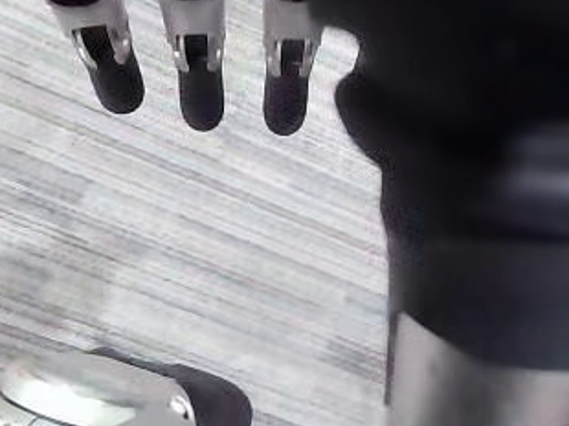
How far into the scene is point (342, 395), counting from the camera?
The camera is 0.608 meters from point (342, 395).
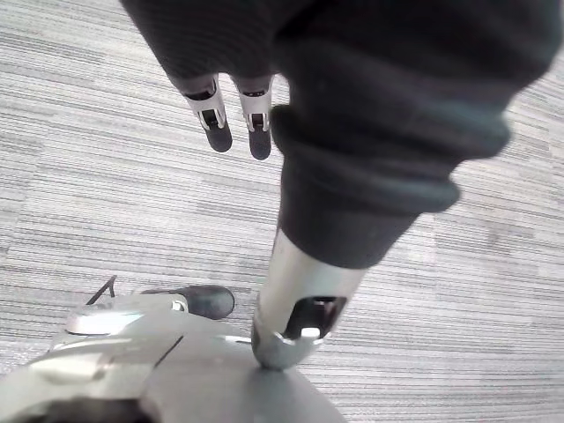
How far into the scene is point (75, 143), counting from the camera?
The camera is 0.551 meters from point (75, 143).
